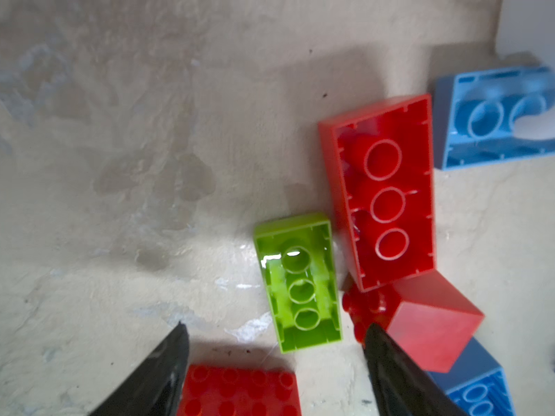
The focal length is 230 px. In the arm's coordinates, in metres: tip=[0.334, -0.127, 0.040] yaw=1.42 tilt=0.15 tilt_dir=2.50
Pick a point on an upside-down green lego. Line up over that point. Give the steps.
Upside-down green lego: pixel (299, 281)
Spot straight below the gripper: (271, 306)
Offset right in the image ~ 0.012 m
Offset up in the image ~ 0.013 m
Image right, in the arm's axes = (cos(yaw), sin(yaw)) = (cos(1.42), sin(1.42)) = (0.150, 0.989)
Image up, in the arm's axes = (-sin(yaw), cos(yaw)) = (-0.989, 0.150)
Move = offset right * image right + offset up * image up = 0.012 * (0.150, 0.989) + 0.013 * (-0.989, 0.150) = (-0.011, 0.014) m
New position = tip + move = (0.334, -0.127) + (-0.011, 0.014) = (0.323, -0.113) m
Distance to move = sqrt((-0.011)**2 + 0.014**2) = 0.018 m
Lined up before moving (within 0.02 m)? 0.018 < 0.02, so yes
